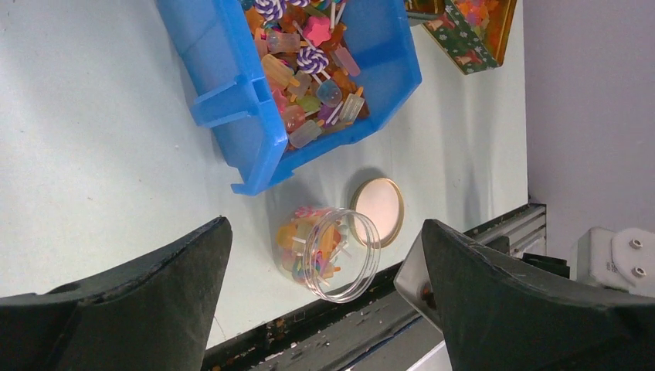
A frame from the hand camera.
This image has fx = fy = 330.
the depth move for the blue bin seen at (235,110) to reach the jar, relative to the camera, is farther
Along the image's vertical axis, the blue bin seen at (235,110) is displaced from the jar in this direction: up.
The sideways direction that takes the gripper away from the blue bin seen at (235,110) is right.
